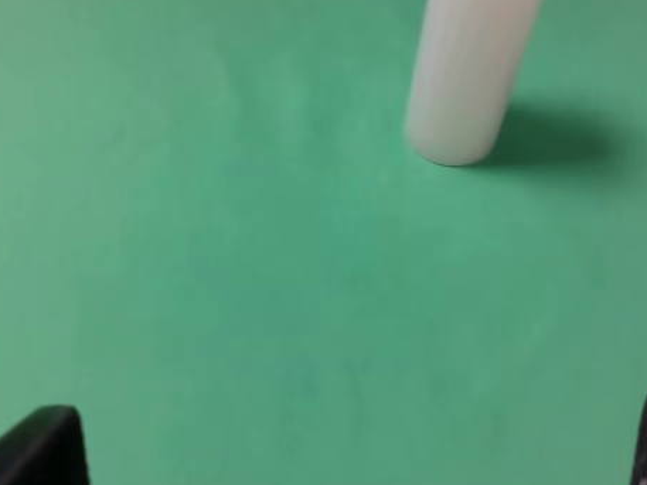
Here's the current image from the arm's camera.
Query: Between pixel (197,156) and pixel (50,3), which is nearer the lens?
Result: pixel (197,156)
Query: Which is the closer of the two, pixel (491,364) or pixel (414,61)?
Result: pixel (491,364)
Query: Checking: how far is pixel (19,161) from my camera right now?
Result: about 41.4 centimetres
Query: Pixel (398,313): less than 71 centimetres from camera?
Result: yep
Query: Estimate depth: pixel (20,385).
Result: about 33.8 centimetres
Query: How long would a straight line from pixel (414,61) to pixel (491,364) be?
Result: about 19.2 centimetres
